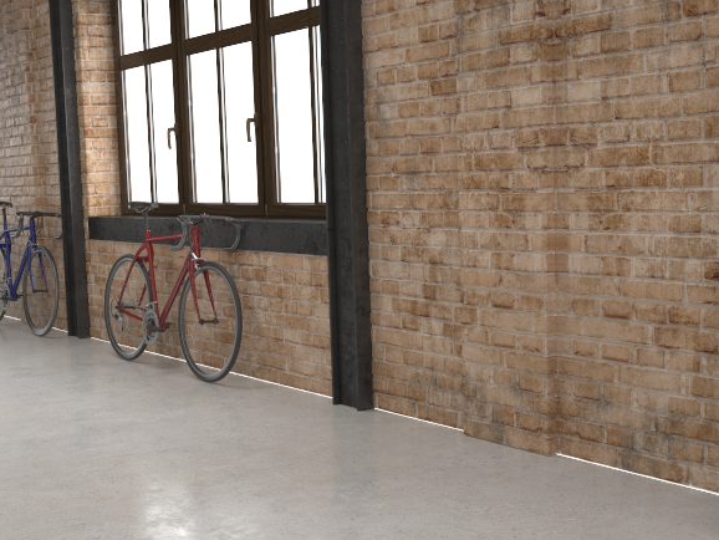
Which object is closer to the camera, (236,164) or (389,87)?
(389,87)

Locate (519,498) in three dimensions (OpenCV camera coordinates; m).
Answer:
(0.56, 0.81, 3.98)

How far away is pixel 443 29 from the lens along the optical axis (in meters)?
4.89

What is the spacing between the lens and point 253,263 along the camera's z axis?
6.27 metres

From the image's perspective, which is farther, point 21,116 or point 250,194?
point 21,116

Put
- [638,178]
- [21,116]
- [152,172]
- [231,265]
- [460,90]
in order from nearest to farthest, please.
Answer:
1. [638,178]
2. [460,90]
3. [231,265]
4. [152,172]
5. [21,116]

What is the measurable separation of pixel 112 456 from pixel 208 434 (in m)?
0.51

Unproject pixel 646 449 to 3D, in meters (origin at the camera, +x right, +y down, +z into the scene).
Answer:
(1.06, 0.67, 4.22)

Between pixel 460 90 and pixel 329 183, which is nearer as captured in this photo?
pixel 460 90

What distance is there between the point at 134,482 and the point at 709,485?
212 centimetres

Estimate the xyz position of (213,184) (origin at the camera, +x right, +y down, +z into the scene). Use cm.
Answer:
(-95, -55, 708)

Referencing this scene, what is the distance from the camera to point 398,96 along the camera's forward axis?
5162mm

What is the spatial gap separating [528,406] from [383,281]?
1.07m

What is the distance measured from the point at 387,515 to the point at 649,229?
55.6 inches

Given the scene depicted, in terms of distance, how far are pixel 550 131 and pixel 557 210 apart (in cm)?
32

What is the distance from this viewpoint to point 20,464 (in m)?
4.54

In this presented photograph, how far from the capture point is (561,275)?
447 cm

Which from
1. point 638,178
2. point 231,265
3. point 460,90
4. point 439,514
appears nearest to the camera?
point 439,514

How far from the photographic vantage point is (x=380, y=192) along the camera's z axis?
210 inches

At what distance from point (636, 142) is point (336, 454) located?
5.66ft

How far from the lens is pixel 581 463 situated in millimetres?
4430

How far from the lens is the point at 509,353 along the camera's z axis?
4.65 metres

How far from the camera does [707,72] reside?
3893mm
